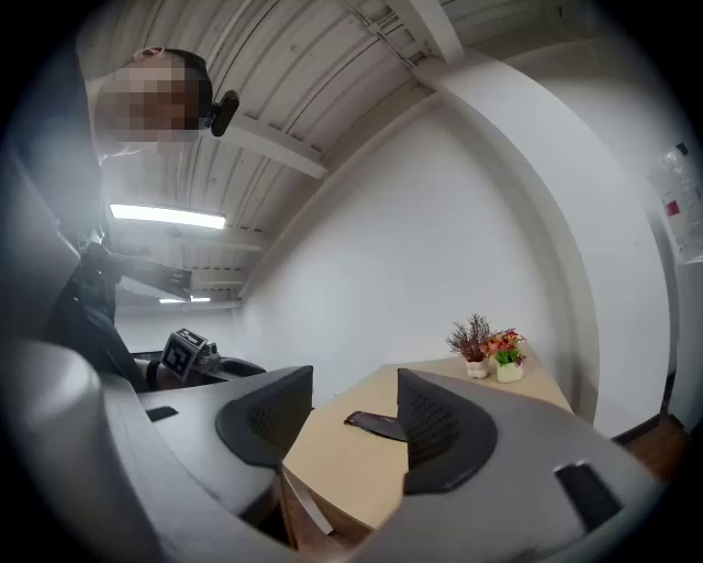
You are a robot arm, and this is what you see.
Estimate how far from the lens the point at (400, 180) is. (Unit: cm) Answer in JSON.
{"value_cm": 117}
Report the depth value at the point at (332, 343). (Unit: cm) Answer in JSON.
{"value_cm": 163}
The point at (427, 370) — depth? (Unit: cm) Answer in JSON.
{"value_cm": 87}
How much farther from the viewer is the point at (298, 255) than the point at (358, 362)? (Unit: cm) Answer in JSON.
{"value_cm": 63}
what's the real distance the point at (394, 363) to the point at (332, 343)
(Unit: cm) Answer in JSON.
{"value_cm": 70}
